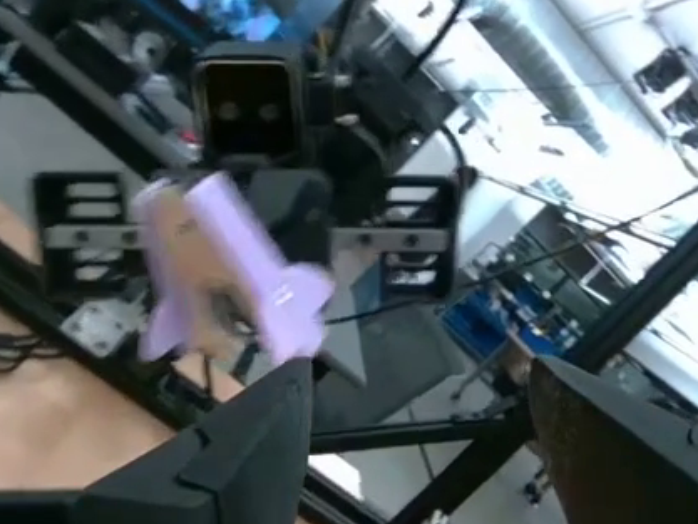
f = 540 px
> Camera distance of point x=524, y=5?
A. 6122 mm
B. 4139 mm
B
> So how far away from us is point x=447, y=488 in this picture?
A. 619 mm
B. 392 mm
A
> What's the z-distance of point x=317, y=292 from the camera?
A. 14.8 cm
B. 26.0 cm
A
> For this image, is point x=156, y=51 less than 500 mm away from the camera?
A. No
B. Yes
A
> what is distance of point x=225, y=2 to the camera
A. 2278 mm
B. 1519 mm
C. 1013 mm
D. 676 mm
C
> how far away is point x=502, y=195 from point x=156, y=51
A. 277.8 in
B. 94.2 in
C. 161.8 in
C
